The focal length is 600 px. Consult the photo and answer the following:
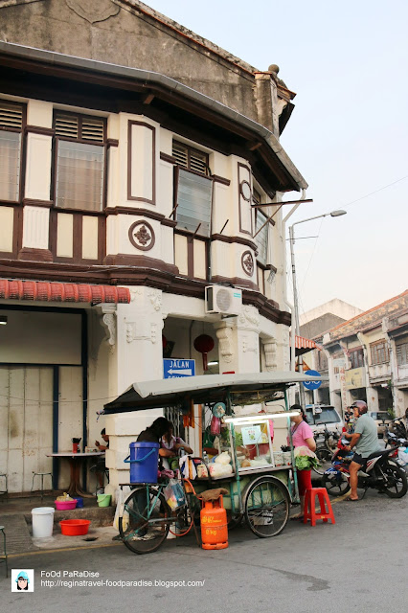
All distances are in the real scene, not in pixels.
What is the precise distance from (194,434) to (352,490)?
416cm

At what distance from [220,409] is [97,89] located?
20.5 feet

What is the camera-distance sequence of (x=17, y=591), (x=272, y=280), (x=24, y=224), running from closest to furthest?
(x=17, y=591), (x=24, y=224), (x=272, y=280)

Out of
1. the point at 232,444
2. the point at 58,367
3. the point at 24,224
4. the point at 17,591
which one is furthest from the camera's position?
the point at 58,367

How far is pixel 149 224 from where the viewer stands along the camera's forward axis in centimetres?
1084

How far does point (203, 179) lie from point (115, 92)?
254 cm

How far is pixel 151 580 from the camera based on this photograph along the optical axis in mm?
6148

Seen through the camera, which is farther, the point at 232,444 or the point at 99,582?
the point at 232,444

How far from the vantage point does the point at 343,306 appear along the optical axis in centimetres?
6334

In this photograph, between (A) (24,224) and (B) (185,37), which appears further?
(B) (185,37)

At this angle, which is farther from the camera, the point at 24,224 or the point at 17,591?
the point at 24,224

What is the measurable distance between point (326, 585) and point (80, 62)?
8.66 m

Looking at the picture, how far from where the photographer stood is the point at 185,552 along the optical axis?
24.7ft

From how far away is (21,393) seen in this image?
11609 mm

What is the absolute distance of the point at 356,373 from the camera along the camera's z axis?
48.0 meters

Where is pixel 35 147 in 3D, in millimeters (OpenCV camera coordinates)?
(-2899, -2734, 10344)

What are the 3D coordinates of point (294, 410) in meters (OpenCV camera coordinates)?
(1.36, 1.56, 9.03)

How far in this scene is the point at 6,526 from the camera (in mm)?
8633

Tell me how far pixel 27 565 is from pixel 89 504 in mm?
3131

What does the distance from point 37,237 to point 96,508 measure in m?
4.57

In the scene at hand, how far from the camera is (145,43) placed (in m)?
12.4

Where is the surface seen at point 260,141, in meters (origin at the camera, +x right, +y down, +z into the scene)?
(1.23, -3.56, 12.91)

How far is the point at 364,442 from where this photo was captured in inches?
430
